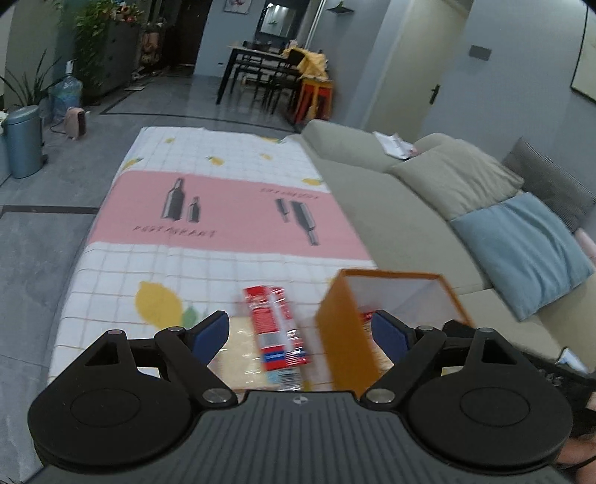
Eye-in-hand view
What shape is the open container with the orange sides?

Rectangular, like a box

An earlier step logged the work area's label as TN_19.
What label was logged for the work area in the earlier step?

TN_19

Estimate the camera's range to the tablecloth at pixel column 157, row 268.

About 40.2 centimetres.

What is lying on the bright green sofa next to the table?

The sofa is beige, with cushions on it

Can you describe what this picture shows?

A black gripper faces a table with a patterned cover, a packet and an open box, beside a sofa with cushions in a home interior.

